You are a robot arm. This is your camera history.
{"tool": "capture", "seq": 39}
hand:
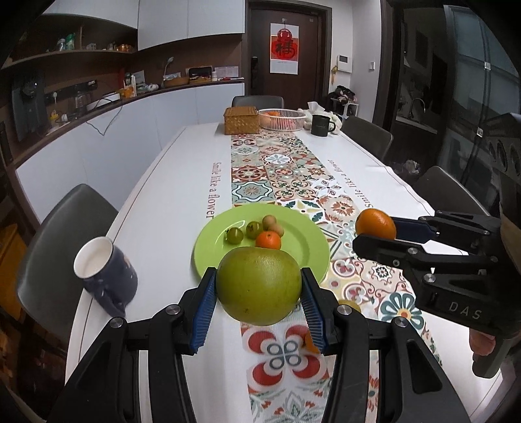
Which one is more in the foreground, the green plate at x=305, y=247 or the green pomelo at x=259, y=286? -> green pomelo
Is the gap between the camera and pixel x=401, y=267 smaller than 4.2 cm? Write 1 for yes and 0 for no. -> 0
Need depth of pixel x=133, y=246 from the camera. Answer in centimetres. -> 33.3
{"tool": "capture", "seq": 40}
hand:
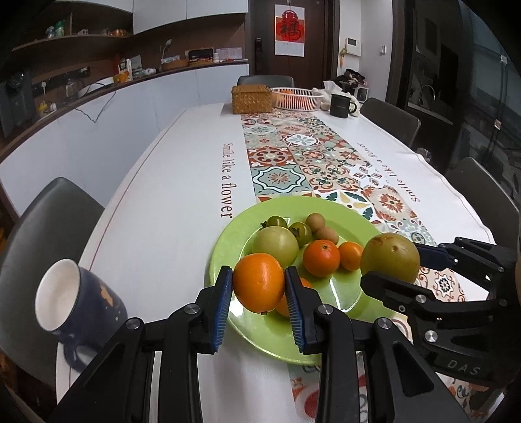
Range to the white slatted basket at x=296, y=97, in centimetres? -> 68.2
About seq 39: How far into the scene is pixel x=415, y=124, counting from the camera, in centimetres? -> 157.6
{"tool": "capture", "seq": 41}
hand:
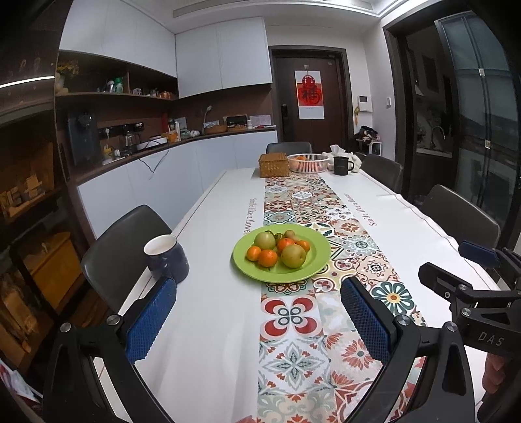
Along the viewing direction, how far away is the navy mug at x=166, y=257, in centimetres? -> 35.5
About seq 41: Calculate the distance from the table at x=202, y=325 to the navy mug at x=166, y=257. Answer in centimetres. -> 14.8
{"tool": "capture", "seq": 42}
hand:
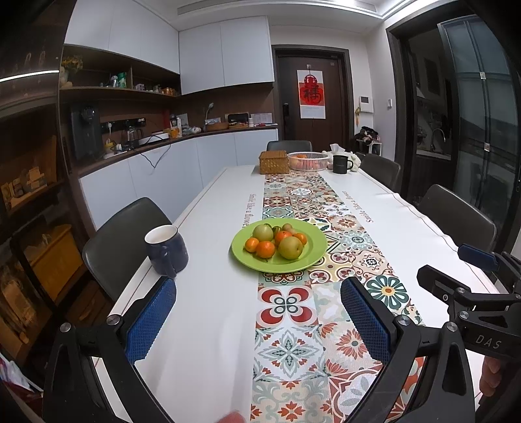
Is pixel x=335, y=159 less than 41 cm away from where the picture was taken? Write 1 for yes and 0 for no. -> 0
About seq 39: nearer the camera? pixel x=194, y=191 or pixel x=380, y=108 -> pixel x=194, y=191
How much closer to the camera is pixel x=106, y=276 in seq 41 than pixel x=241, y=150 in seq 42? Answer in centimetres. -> 168.2
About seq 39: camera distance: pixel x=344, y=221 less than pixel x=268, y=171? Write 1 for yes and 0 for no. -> 1
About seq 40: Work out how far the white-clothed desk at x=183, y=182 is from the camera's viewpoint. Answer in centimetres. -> 35.6
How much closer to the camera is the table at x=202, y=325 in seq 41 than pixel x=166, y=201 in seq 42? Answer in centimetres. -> 111.8
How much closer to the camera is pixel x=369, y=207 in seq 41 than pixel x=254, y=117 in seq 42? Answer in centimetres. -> 144.4
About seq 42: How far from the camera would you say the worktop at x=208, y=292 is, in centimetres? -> 35.0
